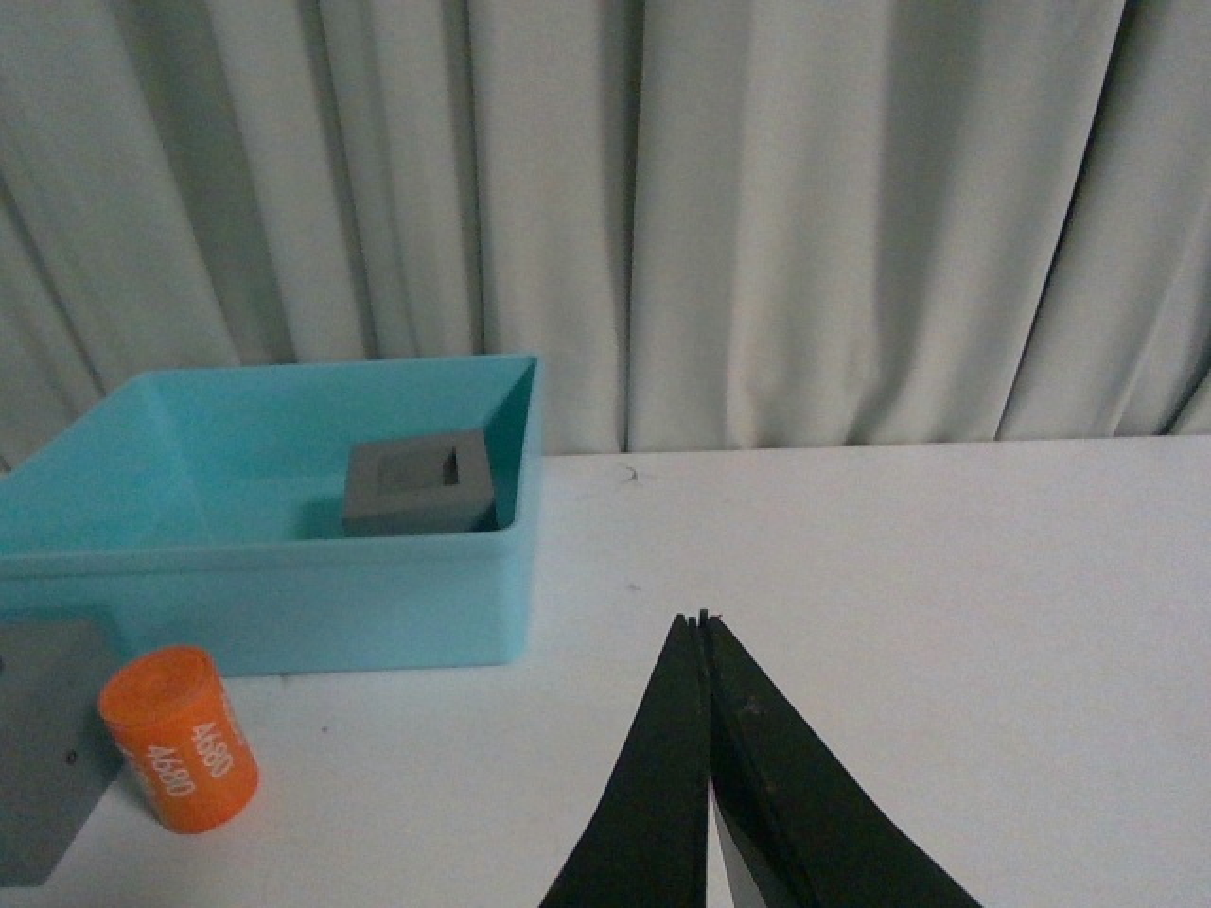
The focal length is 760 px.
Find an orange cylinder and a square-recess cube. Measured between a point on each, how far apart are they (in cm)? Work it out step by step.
Orange cylinder: pixel (165, 710), depth ≈ 32.4 cm
Square-recess cube: pixel (426, 483), depth ≈ 49.5 cm
Difference across the image ≈ 11.9 cm
Depth difference = 49.5 - 32.4 = 17.1 cm
Distance = √(difference across the image² + depth difference²) = √(11.9² + 17.1²) = 20.8 cm
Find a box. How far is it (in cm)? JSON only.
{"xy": [178, 519], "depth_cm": 59.0}
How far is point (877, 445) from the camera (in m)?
0.66
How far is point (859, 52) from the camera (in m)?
0.49
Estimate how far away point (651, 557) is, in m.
0.54
